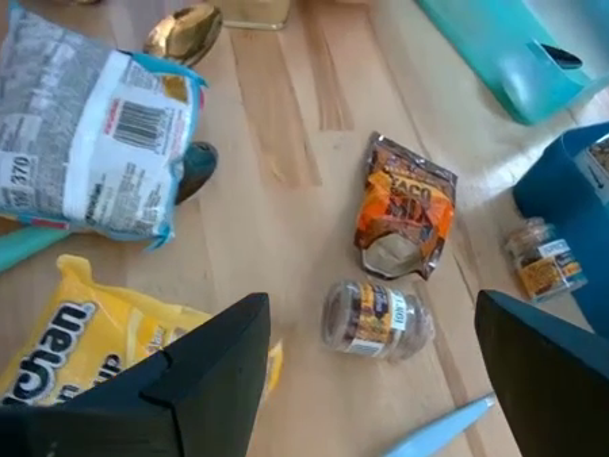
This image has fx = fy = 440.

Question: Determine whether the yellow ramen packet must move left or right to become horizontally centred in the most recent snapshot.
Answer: right

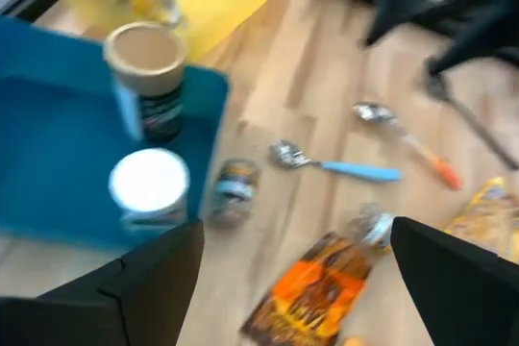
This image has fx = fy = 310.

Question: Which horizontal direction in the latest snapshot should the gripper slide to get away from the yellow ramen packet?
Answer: left

